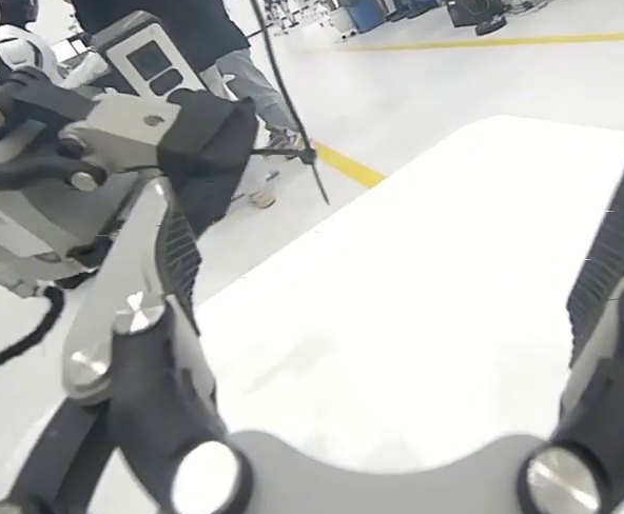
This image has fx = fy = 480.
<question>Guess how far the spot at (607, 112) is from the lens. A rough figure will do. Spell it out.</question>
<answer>One hundred sixty-three centimetres.</answer>
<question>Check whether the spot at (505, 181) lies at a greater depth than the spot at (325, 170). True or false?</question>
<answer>False.</answer>
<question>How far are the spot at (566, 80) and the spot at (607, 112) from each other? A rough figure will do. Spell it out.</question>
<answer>Forty-seven centimetres.</answer>
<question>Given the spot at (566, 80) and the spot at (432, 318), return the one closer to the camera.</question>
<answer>The spot at (432, 318).</answer>
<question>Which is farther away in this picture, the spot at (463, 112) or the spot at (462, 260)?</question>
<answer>The spot at (463, 112).</answer>
